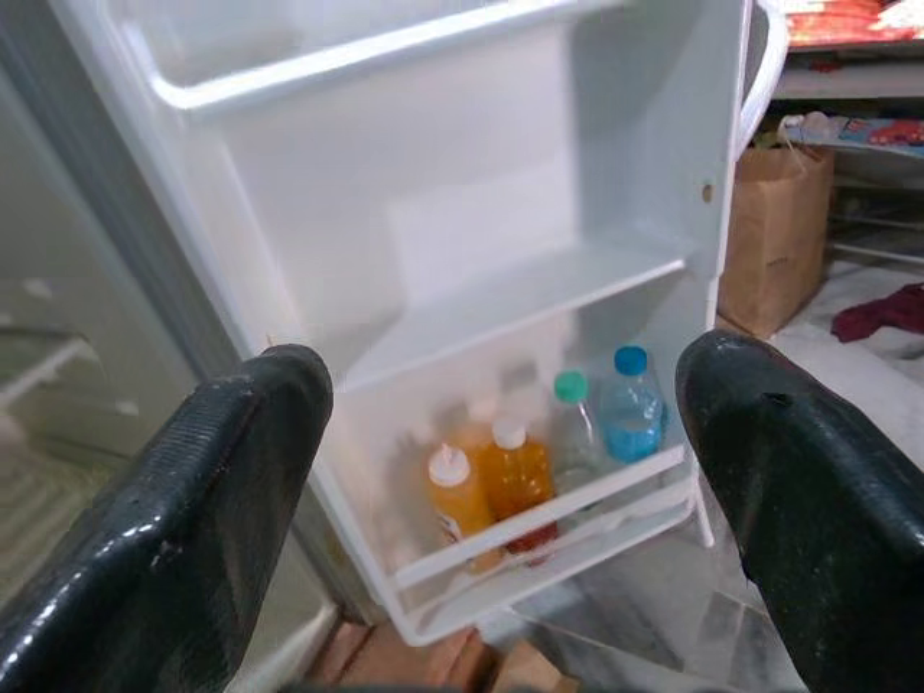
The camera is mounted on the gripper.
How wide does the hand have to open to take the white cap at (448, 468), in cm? 3.9 centimetres
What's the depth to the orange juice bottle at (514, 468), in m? 0.577 metres
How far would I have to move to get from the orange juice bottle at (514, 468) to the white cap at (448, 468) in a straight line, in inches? 2.6 inches
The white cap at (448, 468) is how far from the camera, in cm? 57.5 centimetres
